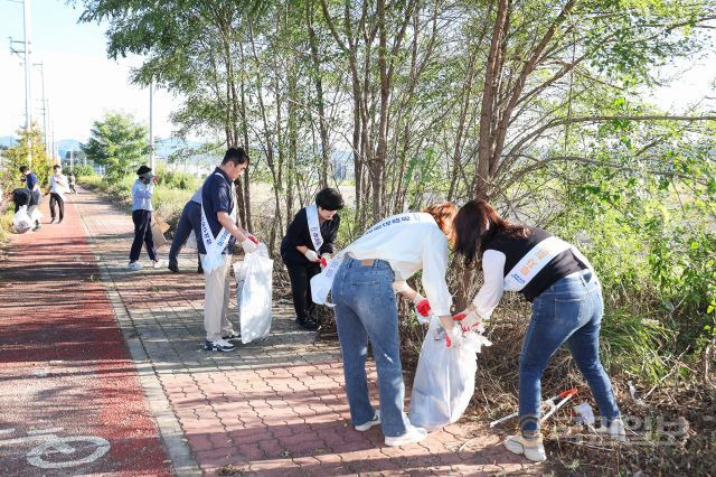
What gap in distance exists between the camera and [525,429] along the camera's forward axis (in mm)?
3633

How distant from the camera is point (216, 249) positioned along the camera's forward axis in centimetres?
562

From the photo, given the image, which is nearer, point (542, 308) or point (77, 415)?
point (542, 308)

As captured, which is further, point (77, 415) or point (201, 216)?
point (201, 216)

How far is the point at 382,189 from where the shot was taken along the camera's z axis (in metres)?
6.50

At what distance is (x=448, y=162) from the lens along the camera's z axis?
6141 mm

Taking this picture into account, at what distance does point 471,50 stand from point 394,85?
3.36 feet

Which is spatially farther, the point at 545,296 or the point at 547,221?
the point at 547,221

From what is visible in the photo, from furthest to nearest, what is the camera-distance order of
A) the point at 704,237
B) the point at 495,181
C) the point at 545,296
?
the point at 495,181 > the point at 704,237 > the point at 545,296

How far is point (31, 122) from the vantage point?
82.1 ft

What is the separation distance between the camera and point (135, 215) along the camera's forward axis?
10.1 metres

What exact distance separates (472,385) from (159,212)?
656 inches

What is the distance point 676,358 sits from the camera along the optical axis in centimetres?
494

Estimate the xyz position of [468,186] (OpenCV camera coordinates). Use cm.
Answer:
(101, -48, 562)

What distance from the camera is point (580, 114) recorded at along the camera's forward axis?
5574 millimetres

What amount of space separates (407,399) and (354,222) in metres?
2.90

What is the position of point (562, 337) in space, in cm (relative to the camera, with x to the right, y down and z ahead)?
(115, 56, 344)

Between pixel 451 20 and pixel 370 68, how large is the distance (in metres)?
0.93

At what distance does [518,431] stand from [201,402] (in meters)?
2.30

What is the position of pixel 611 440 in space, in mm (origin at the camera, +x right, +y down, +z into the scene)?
(1523, 1213, 3670)

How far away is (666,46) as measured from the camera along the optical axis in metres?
4.53

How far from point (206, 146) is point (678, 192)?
936 centimetres

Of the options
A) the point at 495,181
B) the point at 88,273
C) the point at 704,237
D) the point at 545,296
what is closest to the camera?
the point at 545,296
